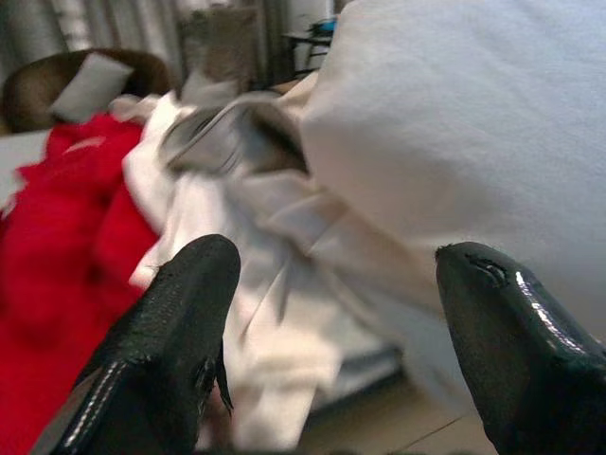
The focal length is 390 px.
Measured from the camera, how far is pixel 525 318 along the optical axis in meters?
0.065

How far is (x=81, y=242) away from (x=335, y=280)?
0.617 feet

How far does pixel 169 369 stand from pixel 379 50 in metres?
0.172

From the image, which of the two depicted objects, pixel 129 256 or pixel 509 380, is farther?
pixel 129 256

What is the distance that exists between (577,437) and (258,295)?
0.601ft

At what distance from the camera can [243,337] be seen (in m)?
0.206

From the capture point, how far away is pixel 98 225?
301 mm

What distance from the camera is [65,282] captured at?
10.08 inches

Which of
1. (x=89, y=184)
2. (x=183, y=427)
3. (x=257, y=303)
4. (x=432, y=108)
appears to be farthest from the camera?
(x=89, y=184)

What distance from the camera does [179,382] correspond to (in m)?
0.063

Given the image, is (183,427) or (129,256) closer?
(183,427)

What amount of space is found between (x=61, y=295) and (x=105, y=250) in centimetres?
4.4

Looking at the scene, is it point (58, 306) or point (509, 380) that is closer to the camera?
point (509, 380)

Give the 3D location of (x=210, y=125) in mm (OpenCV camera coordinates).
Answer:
(-68, -73, 276)

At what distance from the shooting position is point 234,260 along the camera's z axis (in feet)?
0.343

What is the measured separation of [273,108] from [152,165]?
11.0 centimetres

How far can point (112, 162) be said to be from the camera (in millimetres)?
334

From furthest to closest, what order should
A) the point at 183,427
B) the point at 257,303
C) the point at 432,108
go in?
the point at 257,303
the point at 432,108
the point at 183,427

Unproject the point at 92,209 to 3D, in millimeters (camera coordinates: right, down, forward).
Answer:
(-175, -15, 316)

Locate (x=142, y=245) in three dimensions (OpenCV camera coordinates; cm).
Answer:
(-10.7, 1.2, 25.4)

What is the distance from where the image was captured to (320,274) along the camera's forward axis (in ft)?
0.808

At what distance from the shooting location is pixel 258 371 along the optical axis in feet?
0.631

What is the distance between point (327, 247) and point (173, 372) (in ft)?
0.566
